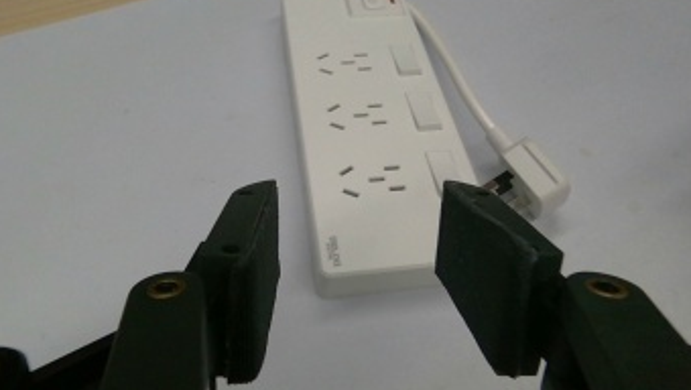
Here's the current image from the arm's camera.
Input: How far apart are the strip at (x=366, y=122) and the spot at (x=74, y=51) in real space, point to point, in inches? A rough figure will do.
Output: Approx. 8 in
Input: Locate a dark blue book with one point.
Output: Dark blue book not found
Input: Tell me the distance from the camera to the spot at (x=372, y=151). (in inches) A rough figure will do.
Output: Approx. 9 in
